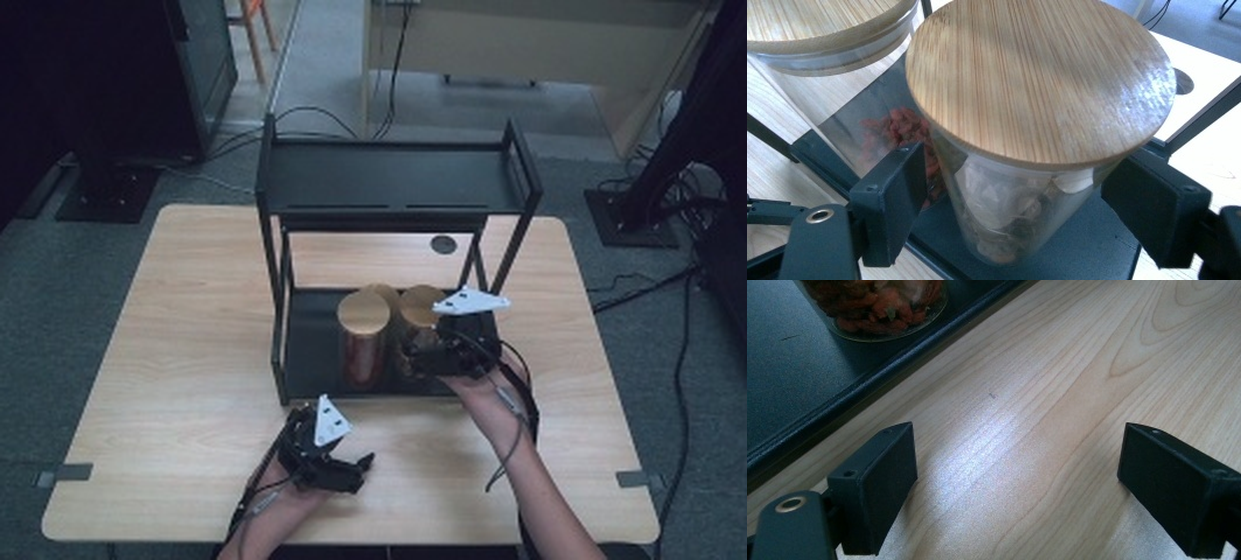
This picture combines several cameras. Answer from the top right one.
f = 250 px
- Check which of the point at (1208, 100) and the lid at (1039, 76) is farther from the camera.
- The point at (1208, 100)
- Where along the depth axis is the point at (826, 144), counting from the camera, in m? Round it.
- 0.23 m
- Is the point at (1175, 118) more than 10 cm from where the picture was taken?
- Yep
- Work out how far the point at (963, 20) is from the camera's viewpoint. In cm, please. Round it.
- 7 cm
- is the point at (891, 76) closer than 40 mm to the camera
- Nope
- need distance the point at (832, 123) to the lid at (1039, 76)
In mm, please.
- 89 mm
